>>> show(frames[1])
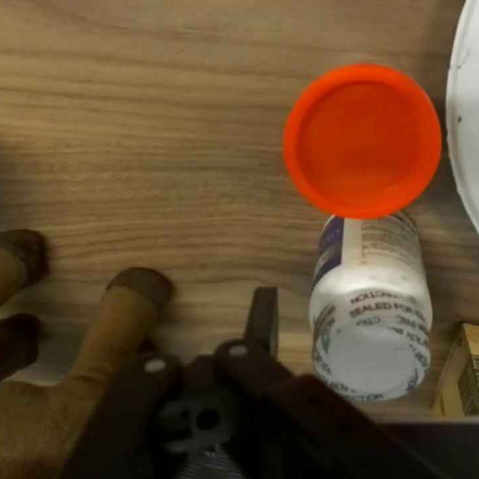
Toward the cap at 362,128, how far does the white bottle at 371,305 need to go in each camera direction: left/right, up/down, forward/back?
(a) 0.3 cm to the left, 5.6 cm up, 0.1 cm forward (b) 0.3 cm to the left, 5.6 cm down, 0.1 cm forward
(a) 0.3 cm to the left, 5.6 cm up, 0.1 cm forward
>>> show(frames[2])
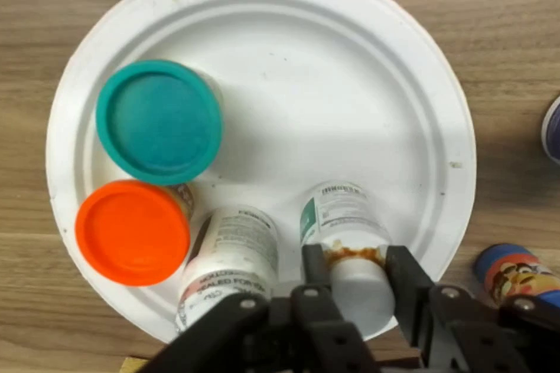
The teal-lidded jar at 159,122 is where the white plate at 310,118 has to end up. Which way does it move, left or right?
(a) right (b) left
(b) left
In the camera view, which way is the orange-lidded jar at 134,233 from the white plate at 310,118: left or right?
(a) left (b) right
(a) left
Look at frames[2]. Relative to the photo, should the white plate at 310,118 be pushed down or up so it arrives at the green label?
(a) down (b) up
(a) down
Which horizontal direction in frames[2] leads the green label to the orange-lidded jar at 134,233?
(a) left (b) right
(a) left
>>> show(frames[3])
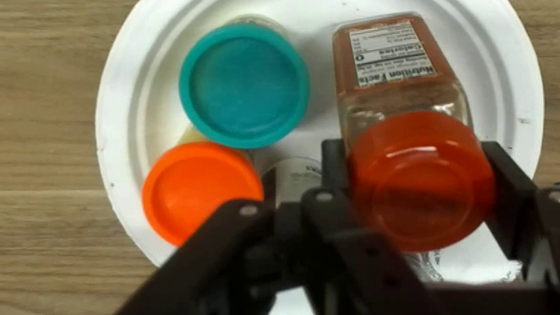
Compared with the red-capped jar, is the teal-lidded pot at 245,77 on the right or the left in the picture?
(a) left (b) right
(a) left
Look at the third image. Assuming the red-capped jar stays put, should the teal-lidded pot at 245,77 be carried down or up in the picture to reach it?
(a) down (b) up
(a) down
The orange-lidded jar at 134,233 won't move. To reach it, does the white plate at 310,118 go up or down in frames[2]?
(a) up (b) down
(b) down
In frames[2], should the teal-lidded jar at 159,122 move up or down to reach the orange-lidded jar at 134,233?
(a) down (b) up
(a) down
